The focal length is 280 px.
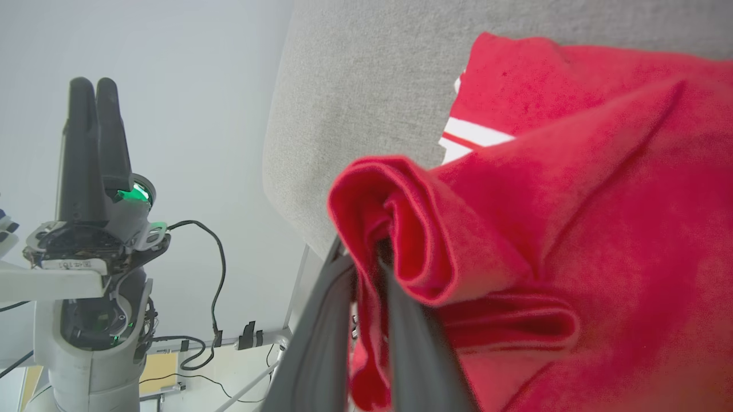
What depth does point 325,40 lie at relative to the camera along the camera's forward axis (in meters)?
0.334

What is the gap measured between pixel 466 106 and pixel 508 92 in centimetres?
2.6

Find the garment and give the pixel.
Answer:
(572, 229)

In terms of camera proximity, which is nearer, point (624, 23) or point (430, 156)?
point (624, 23)

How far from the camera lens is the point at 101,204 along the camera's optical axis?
0.541ft

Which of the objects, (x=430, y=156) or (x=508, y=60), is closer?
(x=508, y=60)

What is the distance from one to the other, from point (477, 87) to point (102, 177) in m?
0.227

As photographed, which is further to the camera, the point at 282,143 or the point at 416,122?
the point at 282,143

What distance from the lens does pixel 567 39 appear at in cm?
12.7

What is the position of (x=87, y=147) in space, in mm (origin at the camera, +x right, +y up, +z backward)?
(-160, 32, -155)

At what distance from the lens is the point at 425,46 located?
0.652 ft

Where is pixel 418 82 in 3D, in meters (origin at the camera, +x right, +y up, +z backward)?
(0.038, 0.086, -0.201)

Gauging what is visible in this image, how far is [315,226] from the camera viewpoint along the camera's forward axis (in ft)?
1.016

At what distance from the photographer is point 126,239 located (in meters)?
0.180

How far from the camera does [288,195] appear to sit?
1.239 ft

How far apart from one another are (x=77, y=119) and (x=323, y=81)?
0.223m

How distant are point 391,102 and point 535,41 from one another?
0.107 m

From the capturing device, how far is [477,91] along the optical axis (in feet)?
0.513
